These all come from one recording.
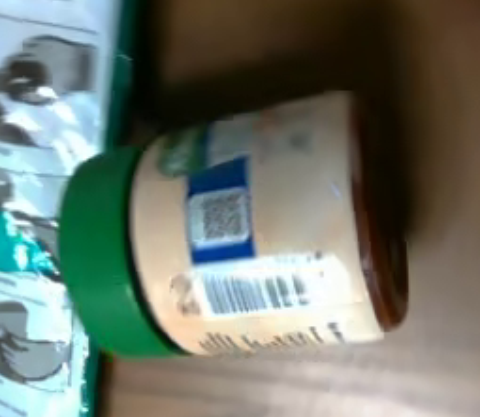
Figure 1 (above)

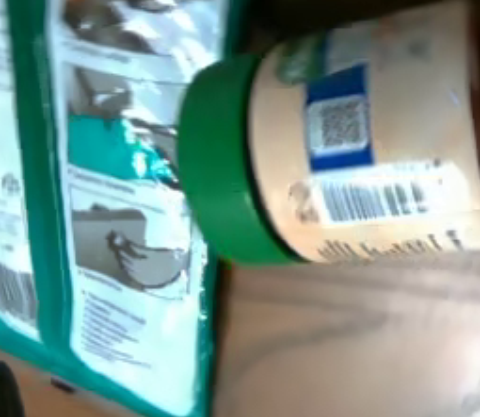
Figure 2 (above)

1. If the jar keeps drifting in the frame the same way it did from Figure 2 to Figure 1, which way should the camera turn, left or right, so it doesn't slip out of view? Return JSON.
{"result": "left"}
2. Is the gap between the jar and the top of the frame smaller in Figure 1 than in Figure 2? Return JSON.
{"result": "no"}
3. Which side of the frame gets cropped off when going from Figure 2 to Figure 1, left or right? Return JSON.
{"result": "left"}
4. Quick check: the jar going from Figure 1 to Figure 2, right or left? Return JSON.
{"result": "right"}
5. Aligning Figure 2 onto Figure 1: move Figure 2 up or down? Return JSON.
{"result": "down"}
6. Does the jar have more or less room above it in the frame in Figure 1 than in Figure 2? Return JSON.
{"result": "more"}
